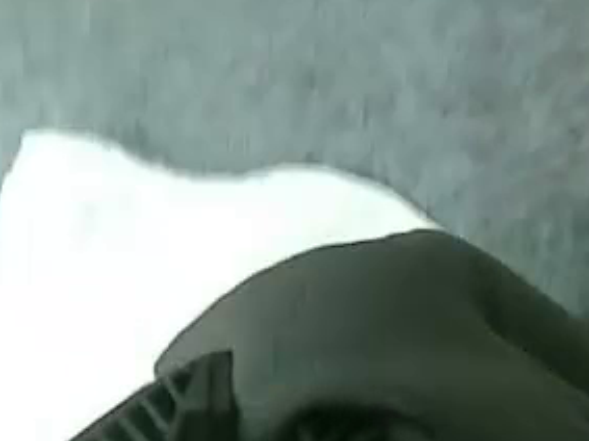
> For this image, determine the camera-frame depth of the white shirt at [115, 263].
About 369 millimetres
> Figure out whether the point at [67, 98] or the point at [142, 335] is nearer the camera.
The point at [142, 335]
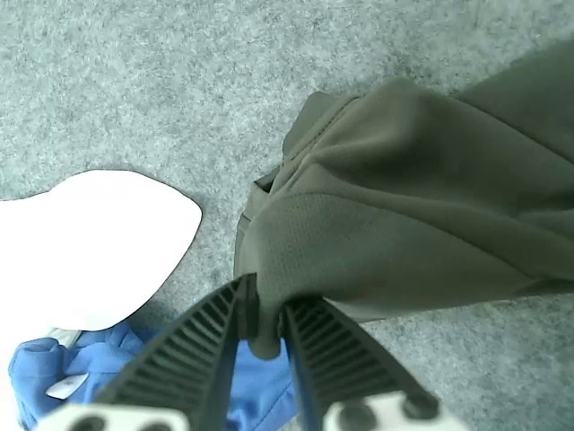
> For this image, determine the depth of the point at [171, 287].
About 253 millimetres
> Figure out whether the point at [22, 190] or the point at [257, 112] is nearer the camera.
The point at [257, 112]
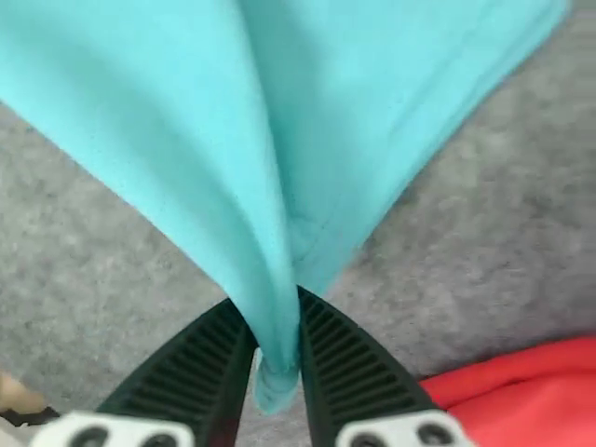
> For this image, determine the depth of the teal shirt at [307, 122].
About 142 millimetres
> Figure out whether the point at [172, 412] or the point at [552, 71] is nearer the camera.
The point at [172, 412]
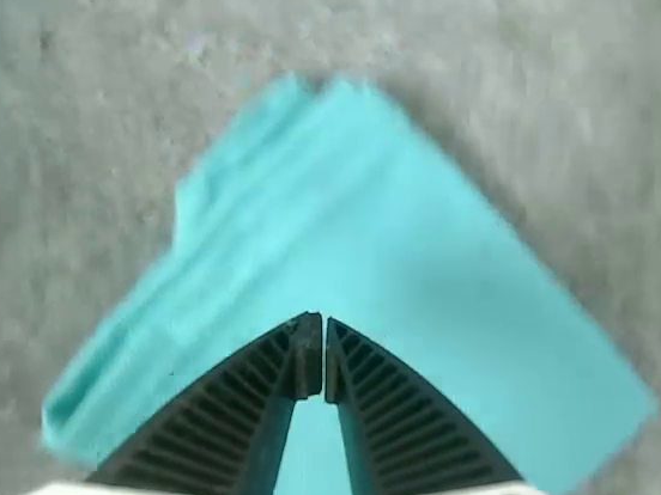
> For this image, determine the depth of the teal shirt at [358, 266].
About 183 millimetres
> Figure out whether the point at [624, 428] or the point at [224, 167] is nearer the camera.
The point at [224, 167]
